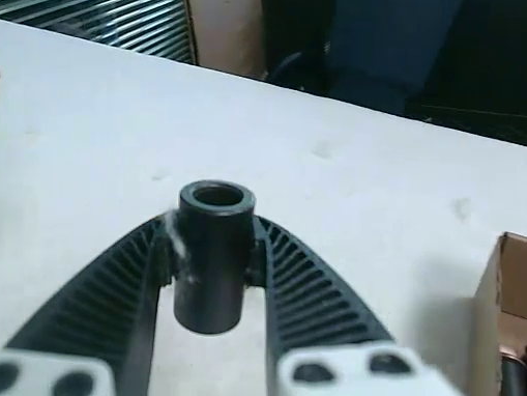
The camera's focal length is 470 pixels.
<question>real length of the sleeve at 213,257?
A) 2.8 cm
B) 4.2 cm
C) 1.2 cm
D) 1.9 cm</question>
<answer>B) 4.2 cm</answer>
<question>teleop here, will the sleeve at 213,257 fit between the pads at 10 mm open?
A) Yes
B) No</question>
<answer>B) No</answer>
